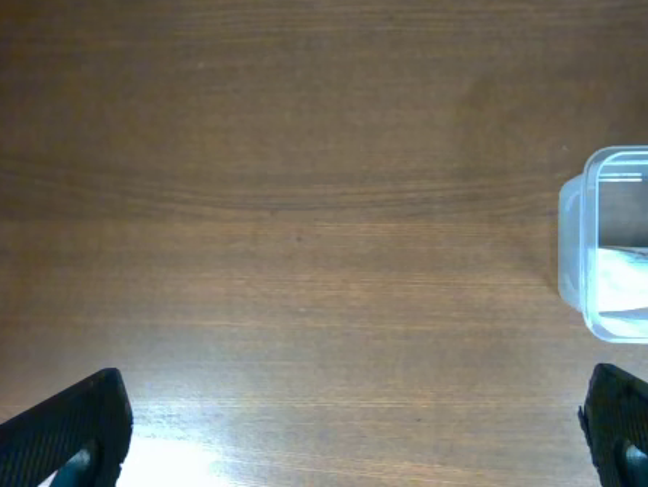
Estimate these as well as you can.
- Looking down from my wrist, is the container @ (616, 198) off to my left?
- No
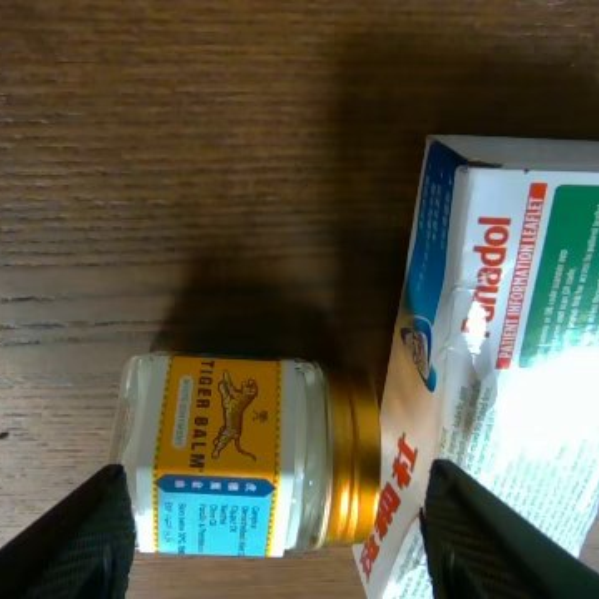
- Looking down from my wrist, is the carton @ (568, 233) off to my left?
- No
